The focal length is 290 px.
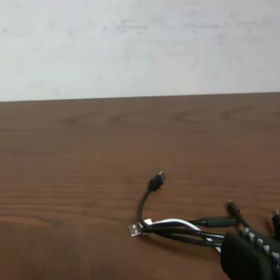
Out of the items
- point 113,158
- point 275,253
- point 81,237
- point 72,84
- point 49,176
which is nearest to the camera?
point 275,253

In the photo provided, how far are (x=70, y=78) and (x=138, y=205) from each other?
33.6 cm

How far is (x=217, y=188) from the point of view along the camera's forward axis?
38.0 centimetres

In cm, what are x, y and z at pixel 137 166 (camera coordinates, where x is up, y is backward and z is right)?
(-3.7, -40.9, -0.6)

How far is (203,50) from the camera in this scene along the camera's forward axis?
593 millimetres

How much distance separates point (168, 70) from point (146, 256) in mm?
408

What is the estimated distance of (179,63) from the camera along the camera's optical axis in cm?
59.8

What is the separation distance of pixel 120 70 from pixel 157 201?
12.54 inches

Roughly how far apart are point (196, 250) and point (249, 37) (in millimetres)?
457

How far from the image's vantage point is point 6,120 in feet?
1.653

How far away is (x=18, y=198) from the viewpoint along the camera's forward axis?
336mm

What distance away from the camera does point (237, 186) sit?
388 mm

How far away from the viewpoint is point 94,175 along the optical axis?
38.7 centimetres

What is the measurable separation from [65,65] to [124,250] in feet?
1.293

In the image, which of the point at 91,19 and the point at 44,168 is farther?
the point at 91,19

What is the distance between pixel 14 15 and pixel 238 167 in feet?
1.486

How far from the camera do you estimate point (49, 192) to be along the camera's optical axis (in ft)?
1.150

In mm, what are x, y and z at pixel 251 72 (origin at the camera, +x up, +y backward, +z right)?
(138, -635, 225)

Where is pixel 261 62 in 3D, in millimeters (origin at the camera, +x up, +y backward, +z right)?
(156, -628, 241)

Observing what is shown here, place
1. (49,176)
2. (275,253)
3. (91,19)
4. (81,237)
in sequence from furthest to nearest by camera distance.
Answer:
(91,19)
(49,176)
(81,237)
(275,253)

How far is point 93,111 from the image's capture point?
0.555 metres

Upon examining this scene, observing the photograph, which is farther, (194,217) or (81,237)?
(194,217)

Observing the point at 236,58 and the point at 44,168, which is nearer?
the point at 44,168
